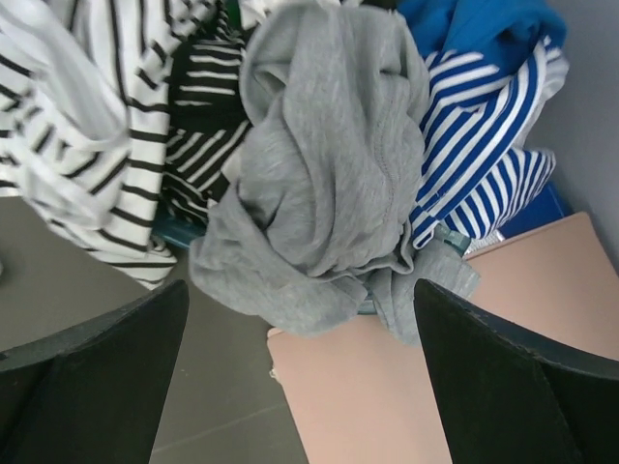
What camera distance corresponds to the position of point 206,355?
0.35m

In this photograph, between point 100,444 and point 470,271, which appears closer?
point 100,444

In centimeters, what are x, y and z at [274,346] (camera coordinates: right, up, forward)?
(-3.1, -9.9, 33.8)

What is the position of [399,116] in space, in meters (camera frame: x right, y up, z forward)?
(0.047, 0.061, 0.194)

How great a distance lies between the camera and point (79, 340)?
3.36 inches

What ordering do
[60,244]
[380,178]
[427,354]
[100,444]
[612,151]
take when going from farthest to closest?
[60,244], [612,151], [380,178], [427,354], [100,444]

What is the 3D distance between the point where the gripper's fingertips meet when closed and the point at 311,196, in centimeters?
5.6

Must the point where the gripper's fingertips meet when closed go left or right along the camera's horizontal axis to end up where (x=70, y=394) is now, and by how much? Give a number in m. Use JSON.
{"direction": "left", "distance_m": 0.044}

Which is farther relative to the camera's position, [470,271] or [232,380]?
[232,380]

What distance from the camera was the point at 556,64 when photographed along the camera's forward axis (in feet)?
0.75

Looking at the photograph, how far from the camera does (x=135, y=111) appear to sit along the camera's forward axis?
0.23 meters

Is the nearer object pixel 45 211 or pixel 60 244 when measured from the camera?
pixel 45 211

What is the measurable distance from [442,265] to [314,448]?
0.645 feet

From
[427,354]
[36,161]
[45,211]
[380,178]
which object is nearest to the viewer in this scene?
[427,354]

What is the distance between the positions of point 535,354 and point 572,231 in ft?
1.04

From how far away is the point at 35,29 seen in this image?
0.736ft

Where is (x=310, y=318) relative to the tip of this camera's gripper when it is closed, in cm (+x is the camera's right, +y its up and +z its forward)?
(0.5, -3.7, 11.2)

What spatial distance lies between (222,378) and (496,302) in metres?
0.26

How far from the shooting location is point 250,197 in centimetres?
20.4

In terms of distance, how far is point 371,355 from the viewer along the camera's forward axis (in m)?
0.33

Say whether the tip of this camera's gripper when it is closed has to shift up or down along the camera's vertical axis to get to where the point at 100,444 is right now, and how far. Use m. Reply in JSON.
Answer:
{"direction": "down", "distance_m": 0.028}

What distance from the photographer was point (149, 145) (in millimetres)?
234

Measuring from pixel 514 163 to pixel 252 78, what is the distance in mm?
180

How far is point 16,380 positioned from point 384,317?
0.741ft

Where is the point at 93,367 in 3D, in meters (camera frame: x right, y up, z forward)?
(-0.048, -0.029, 0.083)

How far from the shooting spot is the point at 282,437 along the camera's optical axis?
346 mm

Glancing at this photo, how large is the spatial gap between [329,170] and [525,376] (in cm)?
12.7
